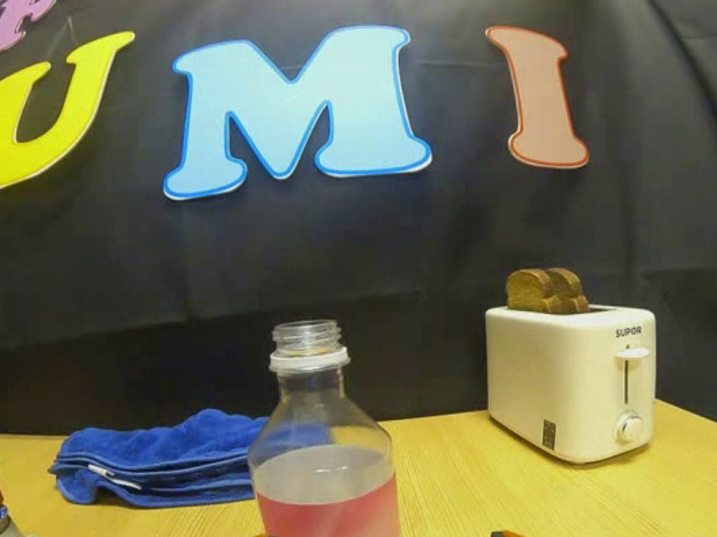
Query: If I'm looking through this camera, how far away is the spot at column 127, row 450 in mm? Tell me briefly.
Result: It's 429 millimeters away.
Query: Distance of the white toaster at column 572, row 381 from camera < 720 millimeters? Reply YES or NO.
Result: YES
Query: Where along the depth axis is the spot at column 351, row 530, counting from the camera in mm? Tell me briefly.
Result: Estimated at 138 millimeters.
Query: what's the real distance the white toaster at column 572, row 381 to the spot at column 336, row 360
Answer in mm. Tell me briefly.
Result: Looks like 311 millimeters.
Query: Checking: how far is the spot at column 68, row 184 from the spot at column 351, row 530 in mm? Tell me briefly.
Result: 720 millimeters or so.
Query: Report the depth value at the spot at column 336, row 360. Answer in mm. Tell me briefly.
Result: I'd say 165 millimeters.
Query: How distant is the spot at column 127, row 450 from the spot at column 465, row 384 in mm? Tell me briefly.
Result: Straight line: 478 millimeters.
